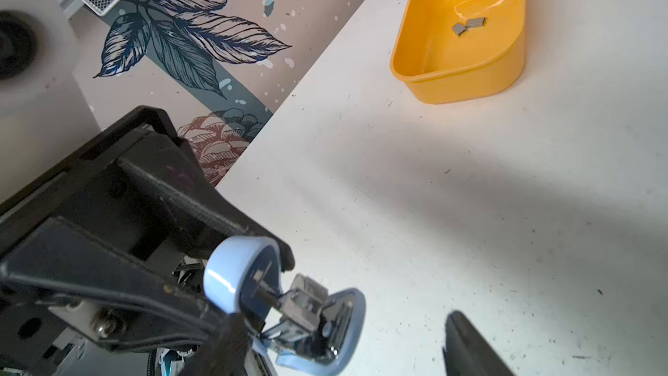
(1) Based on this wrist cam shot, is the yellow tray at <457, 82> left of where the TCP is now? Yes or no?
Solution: No
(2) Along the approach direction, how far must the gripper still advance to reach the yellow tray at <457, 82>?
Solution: 30.6 centimetres ahead.
